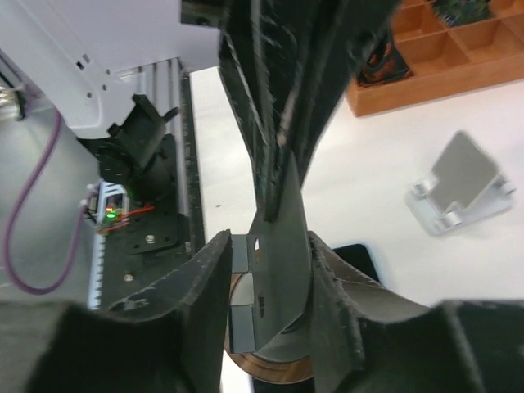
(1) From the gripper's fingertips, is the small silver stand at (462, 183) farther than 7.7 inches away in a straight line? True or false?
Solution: true
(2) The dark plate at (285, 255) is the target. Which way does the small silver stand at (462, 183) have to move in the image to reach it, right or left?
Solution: left
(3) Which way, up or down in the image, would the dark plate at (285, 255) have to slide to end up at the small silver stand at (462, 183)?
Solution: up
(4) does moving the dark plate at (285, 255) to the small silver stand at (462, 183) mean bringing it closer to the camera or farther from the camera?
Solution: farther
